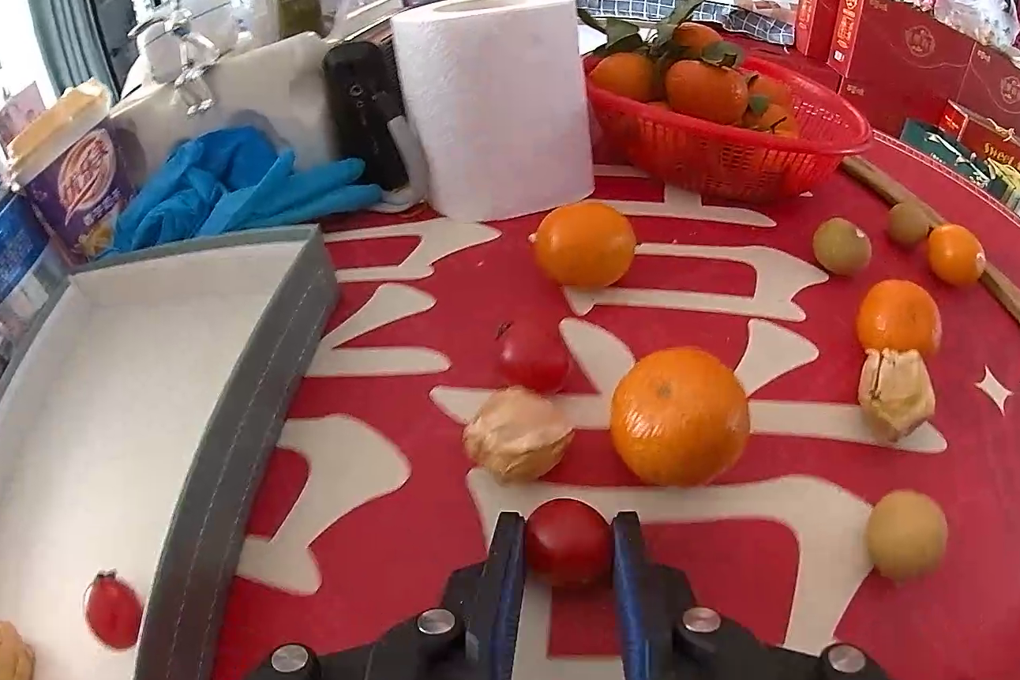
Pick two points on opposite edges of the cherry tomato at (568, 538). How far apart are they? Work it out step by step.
Physical size ≈ 2.3 cm
Opposite edges: (568, 498), (568, 589)
Size in the image = 589 - 498 = 91 px
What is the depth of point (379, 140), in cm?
20.1
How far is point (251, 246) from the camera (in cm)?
16.0
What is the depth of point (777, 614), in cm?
11.5
